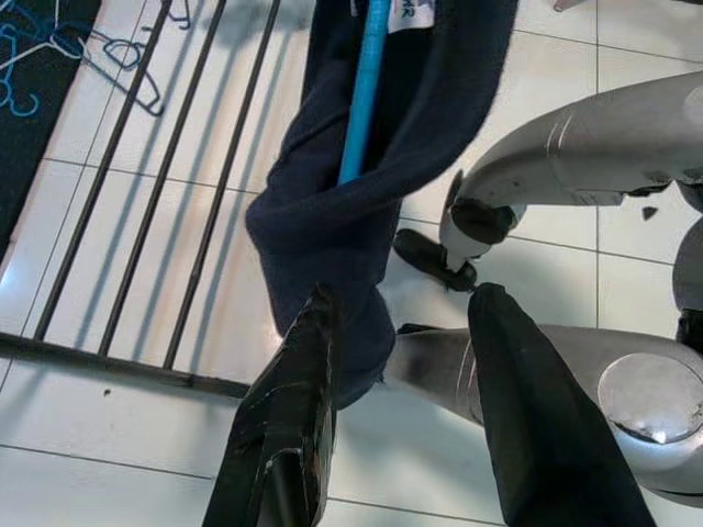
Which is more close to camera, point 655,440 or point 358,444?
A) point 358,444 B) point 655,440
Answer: B) point 655,440
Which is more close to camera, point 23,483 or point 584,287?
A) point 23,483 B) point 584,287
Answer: A) point 23,483
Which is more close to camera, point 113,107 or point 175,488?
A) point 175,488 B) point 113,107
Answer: A) point 175,488
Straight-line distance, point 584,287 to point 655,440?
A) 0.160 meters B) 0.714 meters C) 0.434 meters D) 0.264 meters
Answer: B) 0.714 meters
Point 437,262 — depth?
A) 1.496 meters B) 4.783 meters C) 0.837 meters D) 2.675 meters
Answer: C) 0.837 meters
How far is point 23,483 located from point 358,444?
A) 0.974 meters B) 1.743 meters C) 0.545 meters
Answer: C) 0.545 meters
